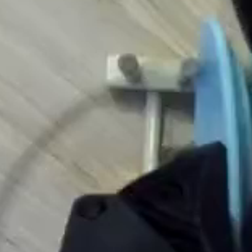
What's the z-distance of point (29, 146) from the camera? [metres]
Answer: 0.308 m
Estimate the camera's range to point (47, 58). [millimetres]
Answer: 308 mm
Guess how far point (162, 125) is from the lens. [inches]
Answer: 11.8 in
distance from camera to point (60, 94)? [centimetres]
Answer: 30.7 cm
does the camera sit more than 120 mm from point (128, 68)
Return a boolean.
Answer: true
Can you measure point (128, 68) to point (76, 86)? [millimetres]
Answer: 32 mm
